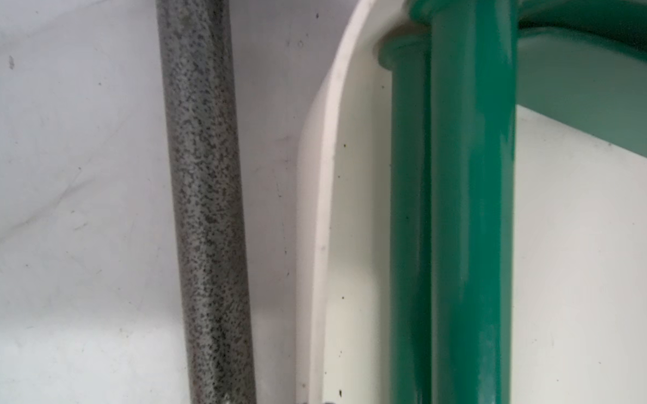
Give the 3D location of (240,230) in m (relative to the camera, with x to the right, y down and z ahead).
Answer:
(-0.027, 0.009, 0.117)

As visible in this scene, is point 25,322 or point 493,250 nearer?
point 493,250

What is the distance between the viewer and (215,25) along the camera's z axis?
0.358 feet

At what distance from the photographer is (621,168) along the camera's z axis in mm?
170

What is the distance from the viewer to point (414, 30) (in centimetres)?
10.7

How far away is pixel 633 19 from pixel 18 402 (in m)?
0.22

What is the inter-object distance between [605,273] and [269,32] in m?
0.17

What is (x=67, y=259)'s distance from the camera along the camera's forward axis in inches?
4.79

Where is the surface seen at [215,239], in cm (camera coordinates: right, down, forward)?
(-3.4, 1.1, 11.1)

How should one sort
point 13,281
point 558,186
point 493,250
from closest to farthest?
point 493,250
point 13,281
point 558,186

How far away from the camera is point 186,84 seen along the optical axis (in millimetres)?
107

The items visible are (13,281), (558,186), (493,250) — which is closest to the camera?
(493,250)

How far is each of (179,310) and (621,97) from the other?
168mm

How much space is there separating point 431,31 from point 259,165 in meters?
0.07

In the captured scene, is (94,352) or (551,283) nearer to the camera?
(94,352)

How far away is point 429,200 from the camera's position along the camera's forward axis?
0.11m

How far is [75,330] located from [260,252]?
2.78 inches

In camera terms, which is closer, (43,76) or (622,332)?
(43,76)

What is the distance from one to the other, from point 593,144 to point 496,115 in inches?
3.98

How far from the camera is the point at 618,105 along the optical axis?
13.5 centimetres

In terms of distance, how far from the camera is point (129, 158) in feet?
0.41

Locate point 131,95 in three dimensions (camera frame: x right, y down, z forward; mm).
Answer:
(-68, -35, 126)

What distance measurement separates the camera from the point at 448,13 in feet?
0.31
